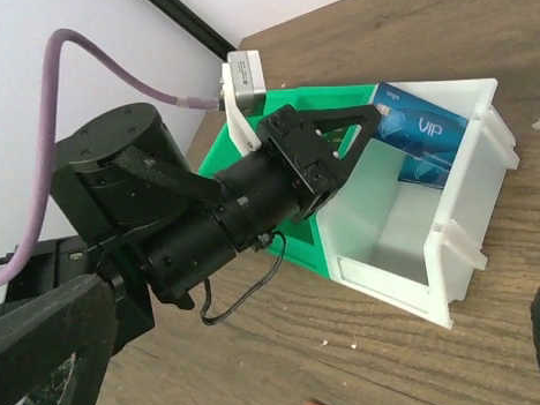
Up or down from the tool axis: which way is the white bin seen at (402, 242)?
down
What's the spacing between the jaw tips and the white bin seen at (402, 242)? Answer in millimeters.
331
